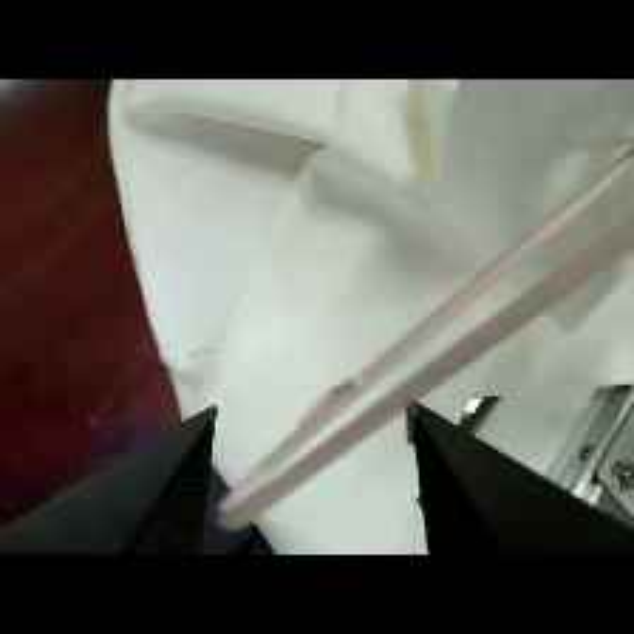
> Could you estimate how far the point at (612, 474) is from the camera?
0.454 meters
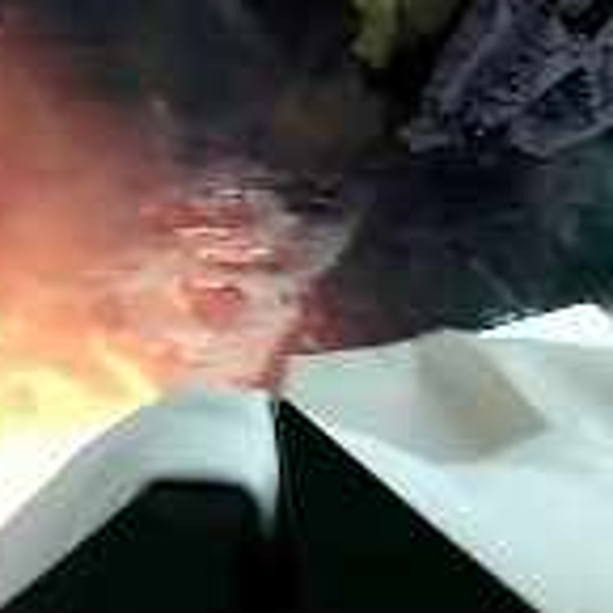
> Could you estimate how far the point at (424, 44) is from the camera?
1.113 meters
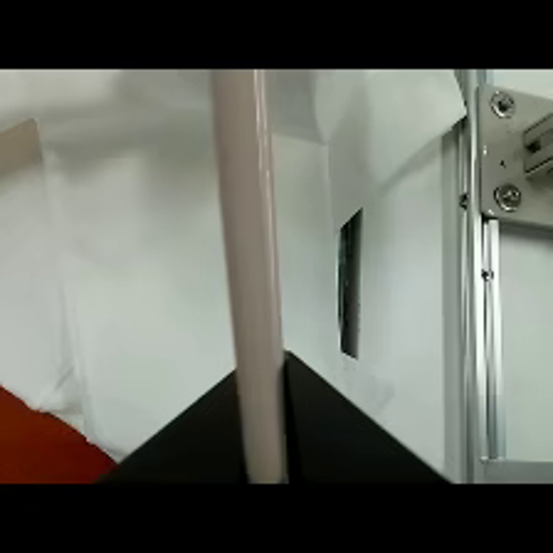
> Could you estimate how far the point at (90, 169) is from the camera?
0.334 meters
